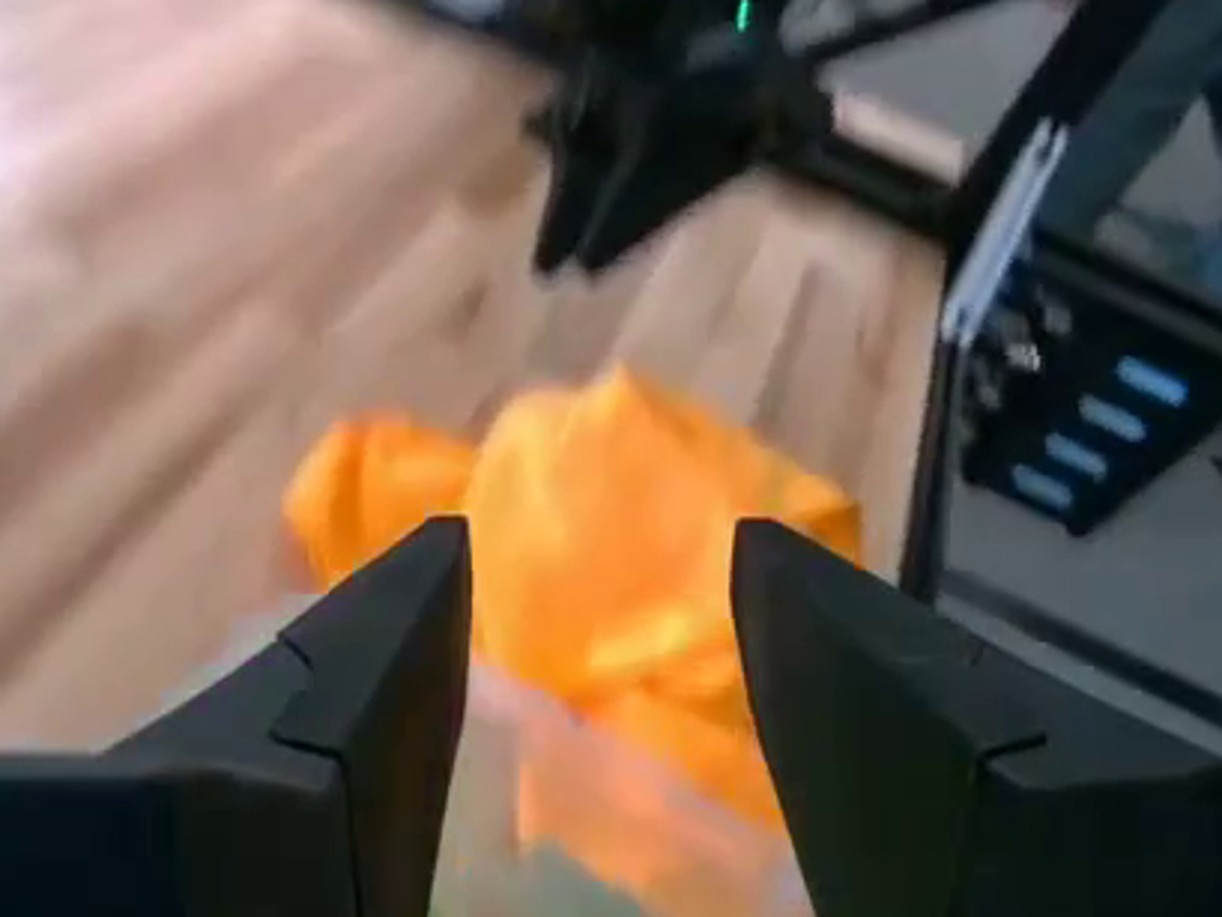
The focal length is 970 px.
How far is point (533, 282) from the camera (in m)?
0.575
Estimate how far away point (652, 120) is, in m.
0.387
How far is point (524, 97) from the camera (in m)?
0.714
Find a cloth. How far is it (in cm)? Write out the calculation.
Position in the image: (611, 482)
Edges: (520, 680), (675, 397)
Span in the image = √((675 − 520)² + (680 − 397)²) = 323 px
Actual span ≈ 14.5 cm
Depth = focal length × actual span / span in the image = 970 × 14.5 / 323 = 43.5 cm
